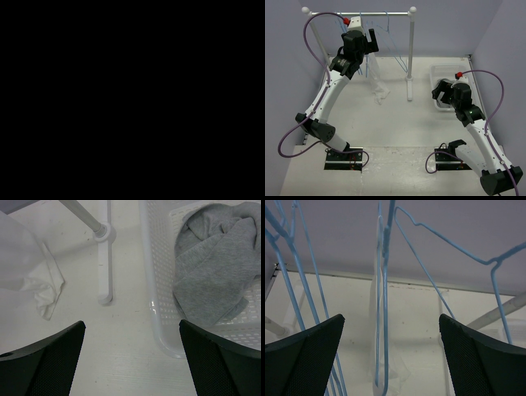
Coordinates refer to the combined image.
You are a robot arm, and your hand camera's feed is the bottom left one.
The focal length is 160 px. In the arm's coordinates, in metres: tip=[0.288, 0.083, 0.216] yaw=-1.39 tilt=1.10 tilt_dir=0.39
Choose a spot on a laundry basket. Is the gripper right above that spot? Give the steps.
Laundry basket: pixel (148, 281)
Going straight down, the gripper lands at: (158, 323)
Gap right in the image ≈ -0.013 m
Gap up in the image ≈ 0.066 m
Image right, in the arm's axes = (cos(yaw), sin(yaw)) = (cos(-1.39), sin(-1.39)) = (0.180, -0.984)
Image up, in the arm's axes = (-sin(yaw), cos(yaw)) = (0.984, 0.180)
Move = gap right · image right + gap up · image up = -0.013 · (0.180, -0.984) + 0.066 · (0.984, 0.180) = (0.063, 0.025) m
Goal = tip + move = (0.288, 0.083) + (0.063, 0.025) = (0.351, 0.108) m
Length of the move = √(0.063² + 0.025²) = 0.068 m
Lined up (within 0.02 m)? 0.068 ≥ 0.02, so no
